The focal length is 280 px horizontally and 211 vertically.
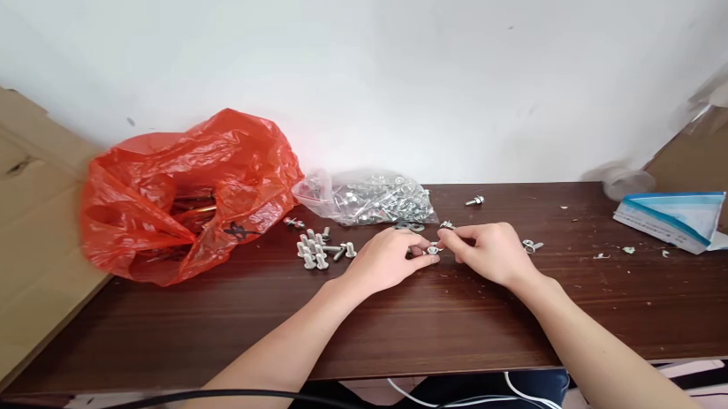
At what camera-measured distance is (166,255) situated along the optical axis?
36.4 centimetres

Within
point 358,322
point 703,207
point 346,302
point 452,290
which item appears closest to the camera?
point 346,302

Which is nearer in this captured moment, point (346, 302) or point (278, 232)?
point (346, 302)

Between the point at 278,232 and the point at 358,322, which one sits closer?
the point at 358,322

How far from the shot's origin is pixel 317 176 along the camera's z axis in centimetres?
39.3

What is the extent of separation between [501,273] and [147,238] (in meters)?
0.383

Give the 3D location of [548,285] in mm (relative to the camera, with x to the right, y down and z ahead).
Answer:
(171, 98, 235)

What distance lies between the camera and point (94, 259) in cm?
31.9

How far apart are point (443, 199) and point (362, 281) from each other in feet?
0.916

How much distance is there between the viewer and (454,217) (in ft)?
1.380

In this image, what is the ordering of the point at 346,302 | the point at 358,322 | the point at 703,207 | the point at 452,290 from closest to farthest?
the point at 346,302, the point at 358,322, the point at 452,290, the point at 703,207

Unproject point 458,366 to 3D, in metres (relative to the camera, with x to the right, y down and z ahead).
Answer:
(0.082, 0.185, 0.212)

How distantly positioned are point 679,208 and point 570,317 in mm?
301

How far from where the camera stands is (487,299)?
275mm

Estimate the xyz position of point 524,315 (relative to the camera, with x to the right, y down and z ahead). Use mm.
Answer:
(164, 149, 254)

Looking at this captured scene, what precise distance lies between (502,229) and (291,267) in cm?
24.7

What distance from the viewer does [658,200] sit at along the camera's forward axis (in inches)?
14.02

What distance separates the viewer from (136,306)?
31.4cm

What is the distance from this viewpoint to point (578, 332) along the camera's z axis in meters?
0.197

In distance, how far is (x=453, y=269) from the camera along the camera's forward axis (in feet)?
1.053

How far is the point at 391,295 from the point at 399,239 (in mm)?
84

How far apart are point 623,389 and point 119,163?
561 millimetres
